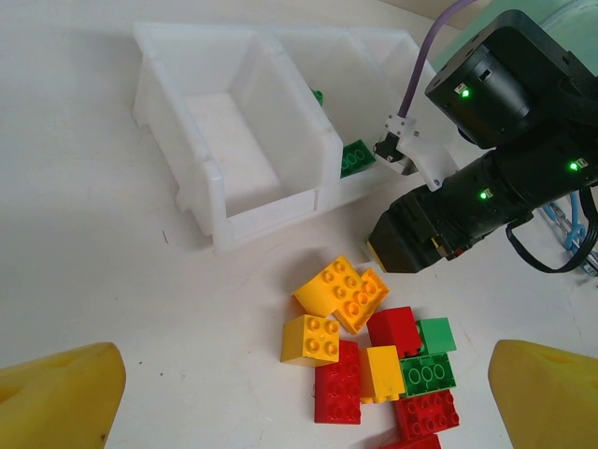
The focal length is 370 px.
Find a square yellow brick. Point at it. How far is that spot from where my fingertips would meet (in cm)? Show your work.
Where the fingertips would meet: at (305, 361), depth: about 9.4 cm
Square yellow brick: at (324, 294), depth: about 29.8 cm
Ahead = object depth - fingertip depth = 29.8 - 9.4 = 20.4 cm
Right of the fingertips: about 1.9 cm
Down from the fingertips: about 2.2 cm
Straight-line distance = sqrt(ahead^2 + right^2 + down^2) = sqrt(20.4^2 + 1.9^2 + 2.2^2) = 20.6 cm
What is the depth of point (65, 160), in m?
0.28
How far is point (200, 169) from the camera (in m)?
0.25
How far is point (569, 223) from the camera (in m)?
0.62
